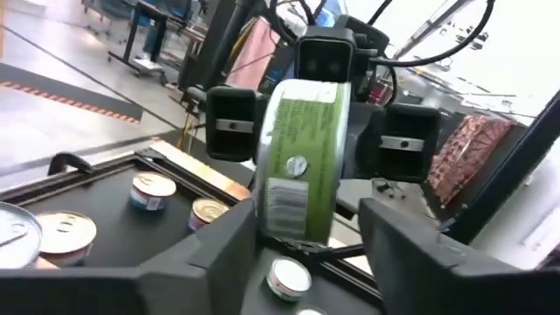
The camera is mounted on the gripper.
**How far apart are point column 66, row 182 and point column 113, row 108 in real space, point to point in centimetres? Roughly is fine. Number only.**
264

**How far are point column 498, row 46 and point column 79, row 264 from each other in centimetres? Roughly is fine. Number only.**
492

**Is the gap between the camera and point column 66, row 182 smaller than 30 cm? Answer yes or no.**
No

